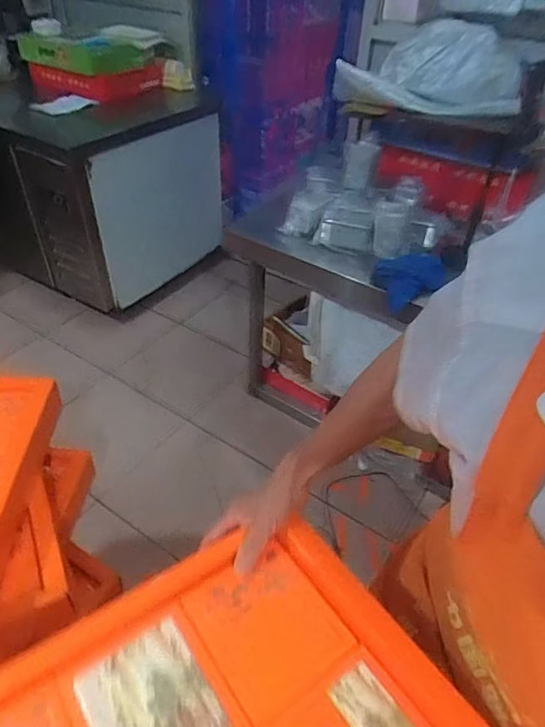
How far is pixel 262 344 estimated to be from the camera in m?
1.951

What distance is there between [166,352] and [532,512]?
6.573ft

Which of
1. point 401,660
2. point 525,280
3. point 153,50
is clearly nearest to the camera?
point 525,280

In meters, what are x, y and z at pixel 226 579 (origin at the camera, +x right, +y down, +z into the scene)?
(-0.044, 0.208, 0.476)

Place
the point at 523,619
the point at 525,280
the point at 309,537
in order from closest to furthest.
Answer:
1. the point at 525,280
2. the point at 523,619
3. the point at 309,537

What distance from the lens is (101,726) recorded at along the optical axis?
379 millimetres

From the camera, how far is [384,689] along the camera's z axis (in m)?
0.411

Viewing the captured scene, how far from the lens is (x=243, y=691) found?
0.405 m

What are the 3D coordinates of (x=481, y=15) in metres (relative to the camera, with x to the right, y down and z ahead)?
(0.546, -0.909, 1.304)

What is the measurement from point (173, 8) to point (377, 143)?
1545 millimetres

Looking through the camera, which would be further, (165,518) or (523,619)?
(165,518)

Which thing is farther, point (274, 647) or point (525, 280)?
point (274, 647)

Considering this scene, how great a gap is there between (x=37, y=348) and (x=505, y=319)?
2.188 meters

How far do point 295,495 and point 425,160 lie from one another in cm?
134.8

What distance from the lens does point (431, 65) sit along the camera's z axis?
138.0 cm

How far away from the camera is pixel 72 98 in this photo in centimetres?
201.7

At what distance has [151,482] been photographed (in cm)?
160.7

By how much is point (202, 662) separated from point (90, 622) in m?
0.104

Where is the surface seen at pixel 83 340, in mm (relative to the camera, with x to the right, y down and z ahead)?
(-814, -98, 2131)

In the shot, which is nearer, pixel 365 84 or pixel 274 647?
pixel 274 647

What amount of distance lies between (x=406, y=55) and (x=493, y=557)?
1476 millimetres

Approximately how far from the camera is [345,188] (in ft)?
4.844

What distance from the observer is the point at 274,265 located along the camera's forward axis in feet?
4.487
